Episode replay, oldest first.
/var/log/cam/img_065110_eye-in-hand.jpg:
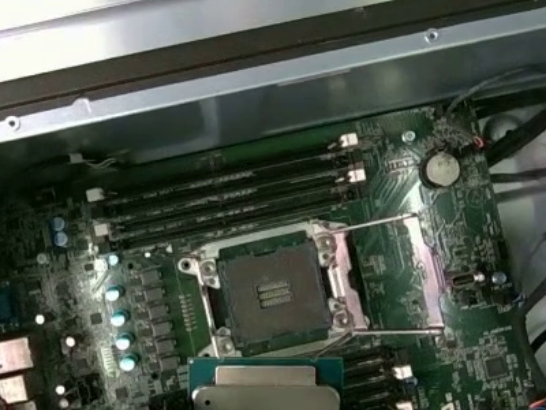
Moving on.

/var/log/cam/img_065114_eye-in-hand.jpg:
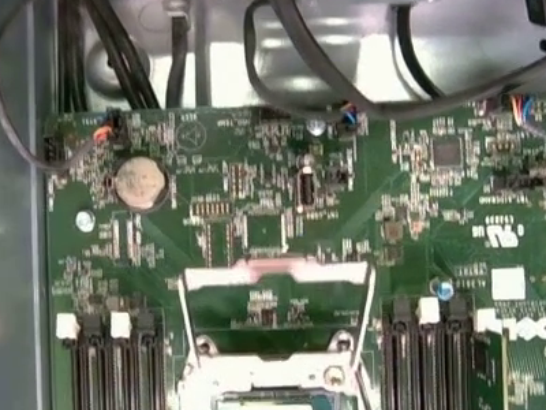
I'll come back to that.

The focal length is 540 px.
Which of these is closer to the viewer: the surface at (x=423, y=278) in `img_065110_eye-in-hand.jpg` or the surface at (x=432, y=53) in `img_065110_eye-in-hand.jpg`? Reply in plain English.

Closer: the surface at (x=432, y=53) in `img_065110_eye-in-hand.jpg`

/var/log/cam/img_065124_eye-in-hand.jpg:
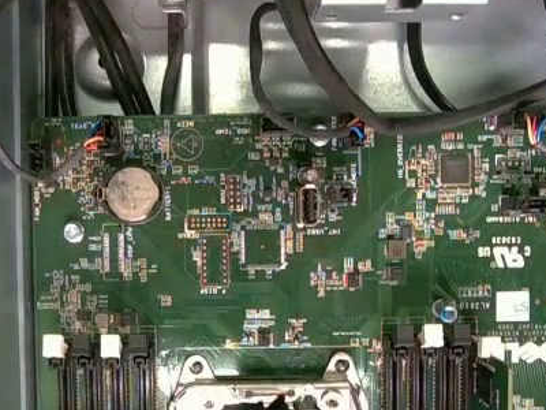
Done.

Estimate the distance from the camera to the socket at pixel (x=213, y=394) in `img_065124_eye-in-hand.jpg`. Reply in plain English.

19.8cm, roughly.

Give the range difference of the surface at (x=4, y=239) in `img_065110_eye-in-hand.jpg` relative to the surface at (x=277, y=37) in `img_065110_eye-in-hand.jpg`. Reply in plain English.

by 13.2cm

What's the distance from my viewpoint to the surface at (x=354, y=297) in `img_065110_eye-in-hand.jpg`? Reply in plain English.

Estimated at 30.8cm.

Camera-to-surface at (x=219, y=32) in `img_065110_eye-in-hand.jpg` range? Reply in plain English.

Around 35.3cm.

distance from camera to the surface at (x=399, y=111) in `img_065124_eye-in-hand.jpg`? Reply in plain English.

Somewhere near 22.5cm.

